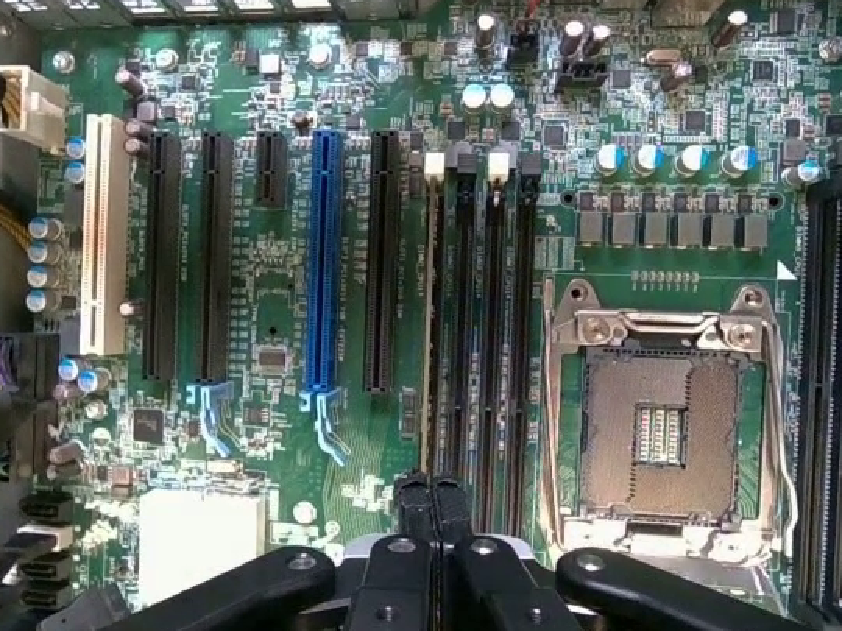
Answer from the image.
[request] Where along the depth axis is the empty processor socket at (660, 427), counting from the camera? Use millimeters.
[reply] The camera is 205mm from the empty processor socket at (660, 427).
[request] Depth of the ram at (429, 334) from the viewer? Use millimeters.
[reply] Looks like 213mm.
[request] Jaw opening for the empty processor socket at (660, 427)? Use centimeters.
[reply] 5.0cm wide.
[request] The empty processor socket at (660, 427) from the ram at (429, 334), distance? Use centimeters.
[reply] Roughly 8.4cm.
